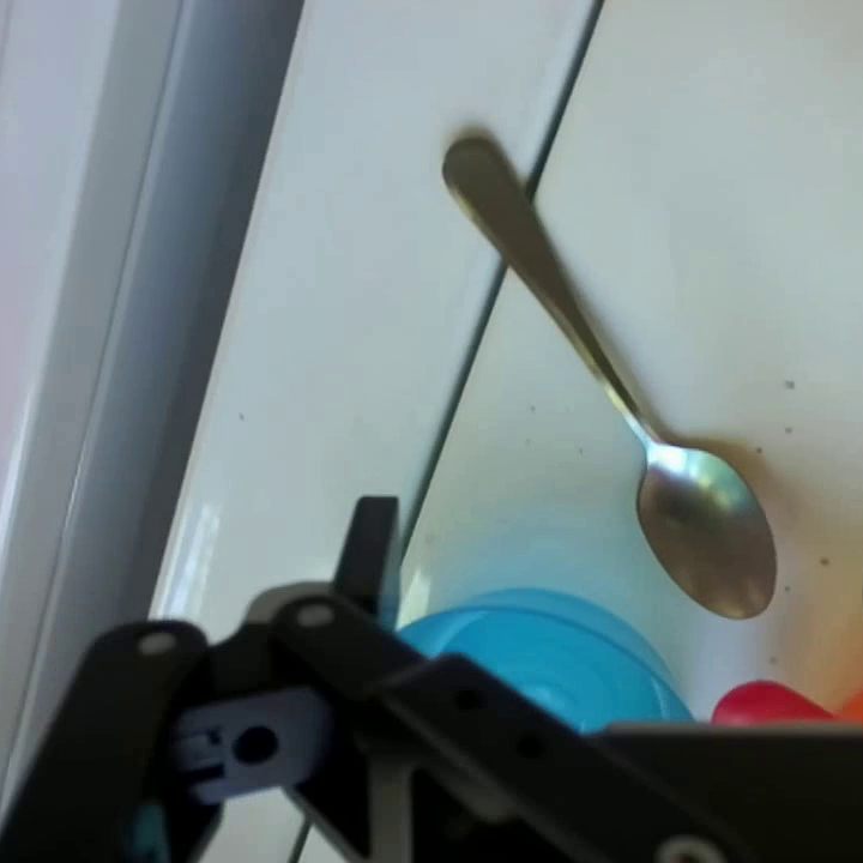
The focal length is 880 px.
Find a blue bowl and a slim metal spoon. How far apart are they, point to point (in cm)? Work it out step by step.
Blue bowl: pixel (567, 652), depth ≈ 25.3 cm
Slim metal spoon: pixel (681, 480), depth ≈ 27.0 cm
Gap across the image ≈ 6.1 cm
Depth gap = 27.0 - 25.3 = 1.7 cm
Total distance = √(gap across the image² + depth gap²) = √(6.1² + 1.7²) = 6.3 cm
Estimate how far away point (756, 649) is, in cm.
27.7
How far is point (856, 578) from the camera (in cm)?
26.4
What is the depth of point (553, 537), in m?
0.287
